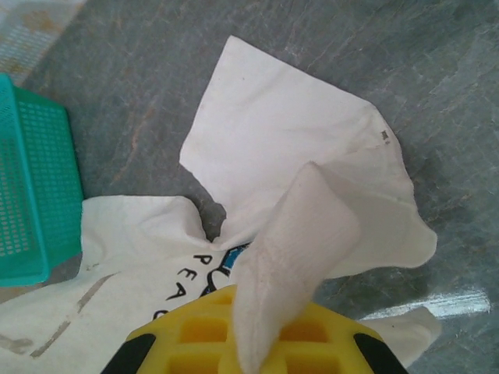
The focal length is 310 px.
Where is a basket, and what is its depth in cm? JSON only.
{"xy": [40, 187], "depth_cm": 50.1}
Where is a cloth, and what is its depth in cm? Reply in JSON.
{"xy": [267, 118], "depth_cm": 38.2}
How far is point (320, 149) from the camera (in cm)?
35.2
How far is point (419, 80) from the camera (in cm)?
29.8
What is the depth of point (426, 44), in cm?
29.2
